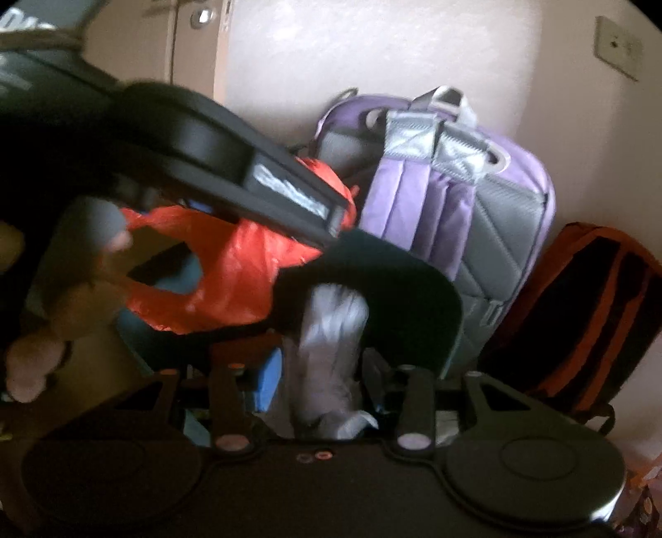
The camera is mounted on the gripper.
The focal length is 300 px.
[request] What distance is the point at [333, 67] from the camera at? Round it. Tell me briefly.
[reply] The point at [333, 67] sits 18in from the camera.
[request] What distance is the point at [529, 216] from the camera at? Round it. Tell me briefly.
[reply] The point at [529, 216] sits 10in from the camera.
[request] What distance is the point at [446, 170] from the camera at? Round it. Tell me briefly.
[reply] The point at [446, 170] sits 11in from the camera.
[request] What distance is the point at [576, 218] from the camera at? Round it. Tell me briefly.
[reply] The point at [576, 218] sits 14in from the camera.
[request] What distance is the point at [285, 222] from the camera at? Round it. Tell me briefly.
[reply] The point at [285, 222] sits 3in from the camera.
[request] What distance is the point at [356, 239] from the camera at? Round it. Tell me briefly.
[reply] The point at [356, 239] sits 12in from the camera.
